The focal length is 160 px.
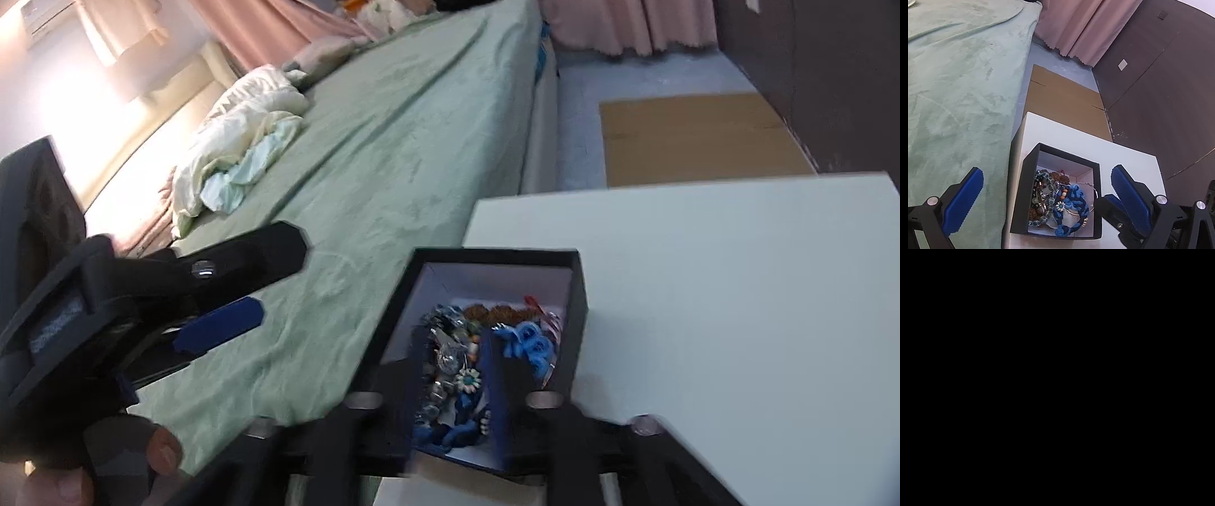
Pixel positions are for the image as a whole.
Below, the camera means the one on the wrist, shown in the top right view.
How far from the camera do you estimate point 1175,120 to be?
29.35 inches

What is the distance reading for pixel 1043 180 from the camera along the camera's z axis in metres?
0.21

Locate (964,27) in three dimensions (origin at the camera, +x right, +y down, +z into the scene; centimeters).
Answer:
(-29.7, -30.6, 37.5)

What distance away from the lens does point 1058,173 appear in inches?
10.07

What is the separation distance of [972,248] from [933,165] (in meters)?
0.12

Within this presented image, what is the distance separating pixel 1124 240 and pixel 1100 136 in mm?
1066

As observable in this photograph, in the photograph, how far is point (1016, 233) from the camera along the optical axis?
0.15m

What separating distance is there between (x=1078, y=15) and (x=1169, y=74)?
37.10 inches

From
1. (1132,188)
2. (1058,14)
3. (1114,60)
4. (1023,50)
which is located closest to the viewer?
(1132,188)

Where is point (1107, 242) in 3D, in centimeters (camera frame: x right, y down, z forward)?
(8.7, 21.1, 22.5)

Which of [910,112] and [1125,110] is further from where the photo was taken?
[1125,110]

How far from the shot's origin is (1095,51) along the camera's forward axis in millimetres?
1520

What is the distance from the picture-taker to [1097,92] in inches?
60.21

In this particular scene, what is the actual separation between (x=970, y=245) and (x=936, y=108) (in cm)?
21.5

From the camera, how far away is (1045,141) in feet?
0.96

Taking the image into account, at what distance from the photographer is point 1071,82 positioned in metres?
1.38

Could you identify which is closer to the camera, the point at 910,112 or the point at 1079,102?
the point at 910,112
